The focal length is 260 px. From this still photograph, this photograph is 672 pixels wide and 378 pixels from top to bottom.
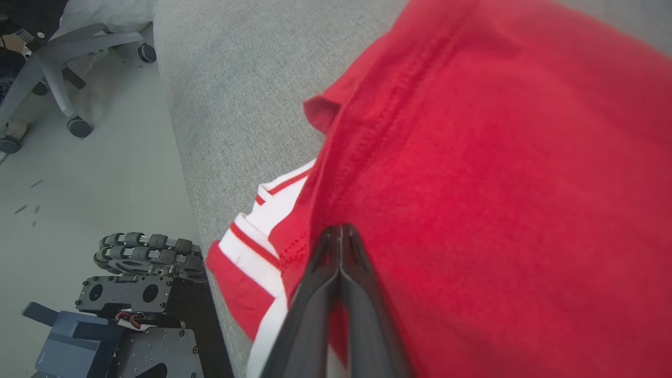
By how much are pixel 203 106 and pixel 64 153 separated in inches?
41.26

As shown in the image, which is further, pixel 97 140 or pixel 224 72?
pixel 97 140

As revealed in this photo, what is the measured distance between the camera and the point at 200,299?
386 mm

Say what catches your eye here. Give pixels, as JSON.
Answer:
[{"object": "red cloth", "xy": [499, 158]}]

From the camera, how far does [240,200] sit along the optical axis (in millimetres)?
145

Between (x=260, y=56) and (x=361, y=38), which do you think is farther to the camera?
(x=260, y=56)

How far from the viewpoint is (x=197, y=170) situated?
0.180m

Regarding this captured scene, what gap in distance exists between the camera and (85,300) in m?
0.355

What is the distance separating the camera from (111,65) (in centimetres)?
105.0

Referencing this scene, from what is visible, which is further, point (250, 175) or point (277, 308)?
point (250, 175)

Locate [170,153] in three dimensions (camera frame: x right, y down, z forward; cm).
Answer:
(-46.0, -15.5, 71.4)

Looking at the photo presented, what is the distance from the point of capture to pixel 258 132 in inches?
6.17

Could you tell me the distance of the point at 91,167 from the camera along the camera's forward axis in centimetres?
77.0

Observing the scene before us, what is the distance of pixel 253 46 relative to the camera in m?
0.194

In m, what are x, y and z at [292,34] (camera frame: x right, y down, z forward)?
(-0.031, -0.124, 0.182)

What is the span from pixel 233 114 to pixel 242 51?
0.064m

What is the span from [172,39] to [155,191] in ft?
1.677

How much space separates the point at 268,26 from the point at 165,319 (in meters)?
0.373
